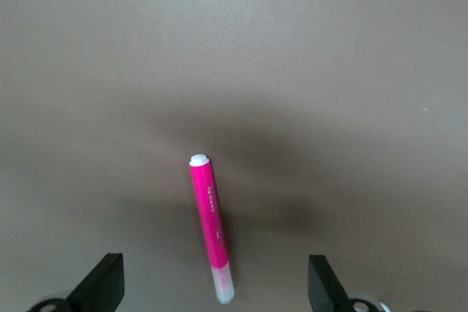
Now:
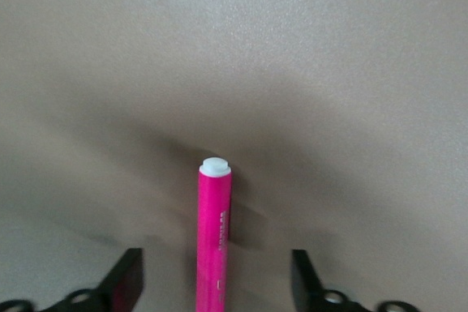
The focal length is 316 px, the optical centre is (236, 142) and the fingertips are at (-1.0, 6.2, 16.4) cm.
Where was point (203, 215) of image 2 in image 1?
[197, 190]
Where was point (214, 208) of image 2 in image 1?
[203, 185]
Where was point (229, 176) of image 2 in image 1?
[208, 164]
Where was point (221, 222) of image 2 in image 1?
[209, 193]
